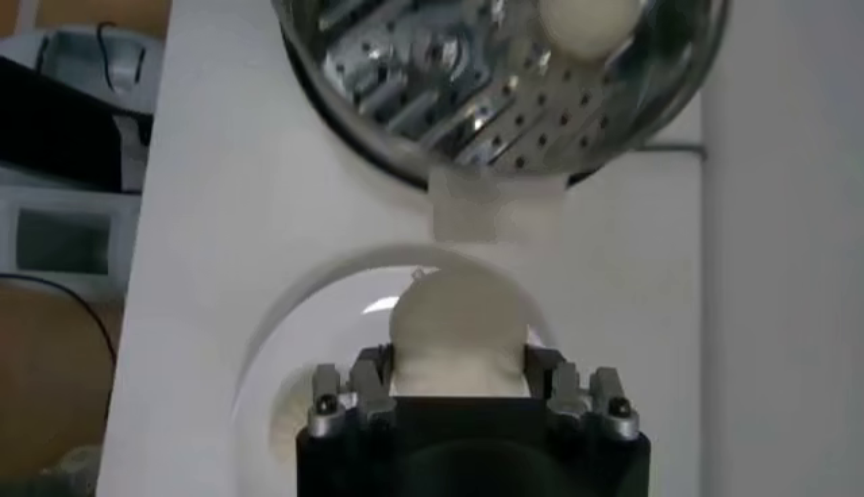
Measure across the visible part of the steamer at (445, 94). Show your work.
Real size ≈ 23.9 cm
Endpoints: (308, 94), (694, 94)
Size in pixels = 694 − 308 = 386 px
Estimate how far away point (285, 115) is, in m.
0.46
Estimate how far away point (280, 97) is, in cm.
45.9
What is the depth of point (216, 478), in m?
0.41
